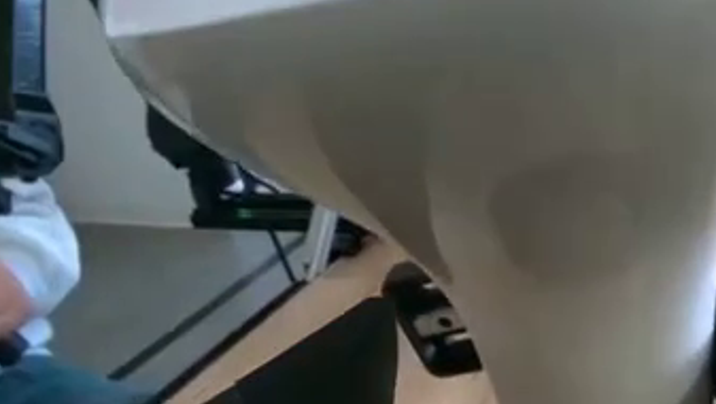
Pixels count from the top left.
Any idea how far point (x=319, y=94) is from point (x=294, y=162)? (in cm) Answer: Approximately 1.1 cm
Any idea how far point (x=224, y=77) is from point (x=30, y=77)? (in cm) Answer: Approximately 70.5 cm
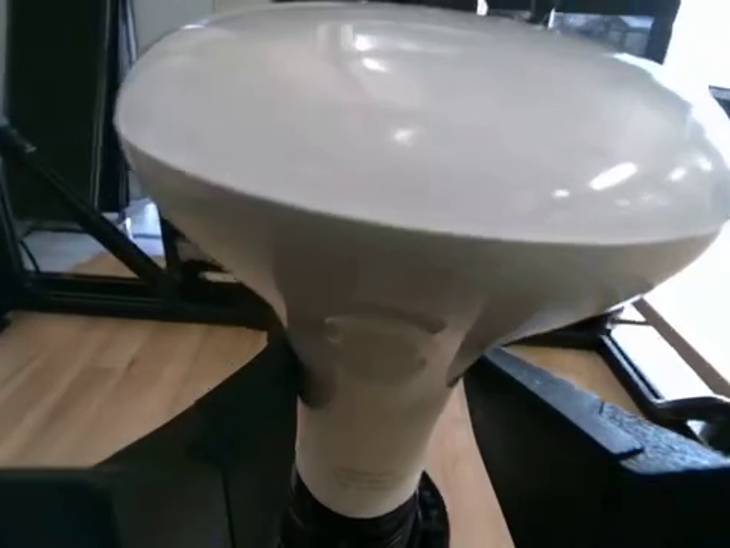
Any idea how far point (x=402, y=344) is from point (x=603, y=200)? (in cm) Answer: Approximately 3.5 cm
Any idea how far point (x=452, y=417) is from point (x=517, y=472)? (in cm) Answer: Approximately 41.3 cm
